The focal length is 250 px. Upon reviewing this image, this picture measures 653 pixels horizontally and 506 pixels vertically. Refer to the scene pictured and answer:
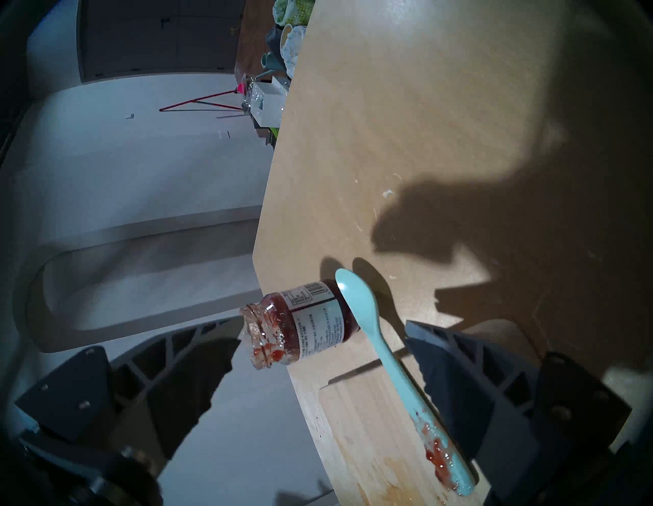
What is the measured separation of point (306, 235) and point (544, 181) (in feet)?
0.718

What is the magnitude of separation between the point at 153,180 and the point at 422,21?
226.3 centimetres

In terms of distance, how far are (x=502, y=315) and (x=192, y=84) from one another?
400.6 centimetres

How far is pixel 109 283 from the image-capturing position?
153.2 centimetres

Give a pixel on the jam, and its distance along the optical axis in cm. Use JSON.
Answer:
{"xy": [300, 325], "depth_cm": 17.6}

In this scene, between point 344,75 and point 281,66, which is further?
point 281,66

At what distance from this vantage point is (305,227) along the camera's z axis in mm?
273

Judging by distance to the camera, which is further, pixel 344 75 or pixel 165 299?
pixel 165 299

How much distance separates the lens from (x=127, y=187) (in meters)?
1.714

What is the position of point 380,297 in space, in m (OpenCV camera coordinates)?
(0.042, 0.032, 0.181)

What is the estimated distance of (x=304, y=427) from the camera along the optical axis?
58.54 inches

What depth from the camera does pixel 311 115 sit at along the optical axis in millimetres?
217

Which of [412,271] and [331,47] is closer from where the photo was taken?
[412,271]

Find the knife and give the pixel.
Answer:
(392, 374)

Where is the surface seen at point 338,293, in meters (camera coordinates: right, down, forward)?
(0.013, 0.032, 0.199)

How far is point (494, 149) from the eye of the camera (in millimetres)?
95

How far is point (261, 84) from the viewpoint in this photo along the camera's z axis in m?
1.592

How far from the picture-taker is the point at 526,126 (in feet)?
0.266

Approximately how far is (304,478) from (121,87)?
4.416 metres
